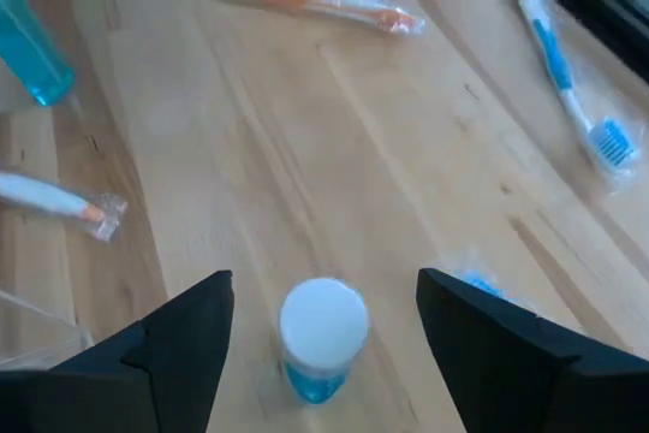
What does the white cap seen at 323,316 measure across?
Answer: 21 millimetres
